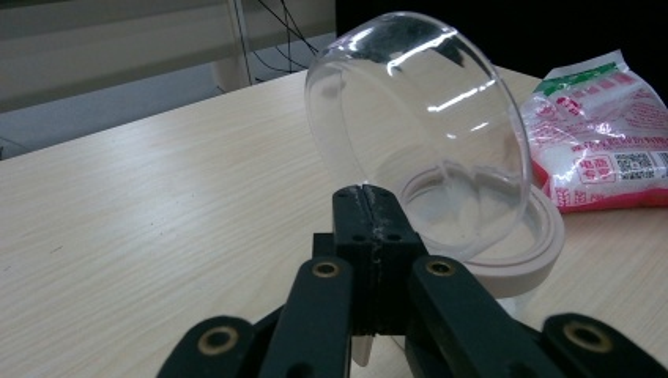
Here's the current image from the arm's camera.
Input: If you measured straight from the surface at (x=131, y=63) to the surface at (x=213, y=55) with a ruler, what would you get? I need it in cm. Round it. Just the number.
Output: 32
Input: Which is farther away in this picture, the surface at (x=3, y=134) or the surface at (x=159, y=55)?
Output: surface at (x=3, y=134)
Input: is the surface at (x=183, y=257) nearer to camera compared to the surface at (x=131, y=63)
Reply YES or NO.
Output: YES
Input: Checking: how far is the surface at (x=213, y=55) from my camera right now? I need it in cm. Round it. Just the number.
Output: 145
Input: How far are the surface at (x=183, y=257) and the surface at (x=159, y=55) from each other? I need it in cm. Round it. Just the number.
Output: 135
